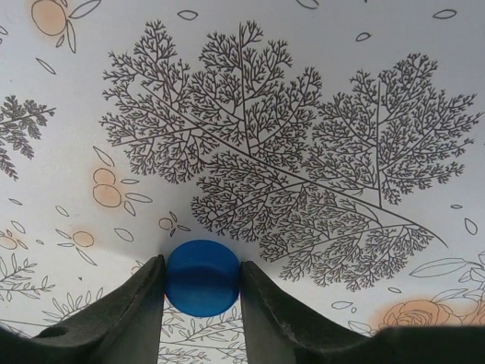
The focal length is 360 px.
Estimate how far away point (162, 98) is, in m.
0.116
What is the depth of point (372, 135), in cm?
11.8
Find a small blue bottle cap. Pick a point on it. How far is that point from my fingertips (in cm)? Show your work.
Where the fingertips would meet: pixel (201, 266), depth: about 14.9 cm
Small blue bottle cap: pixel (202, 278), depth: about 13.6 cm
Forward = object depth - fingertip depth = 13.6 - 14.9 = -1.3 cm
Right of the fingertips: about 0.1 cm
Down from the fingertips: about 0.3 cm
Straight-line distance = sqrt(forward^2 + right^2 + down^2) = sqrt((-1.3)^2 + 0.1^2 + 0.3^2) = 1.3 cm
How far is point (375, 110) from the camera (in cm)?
11.3
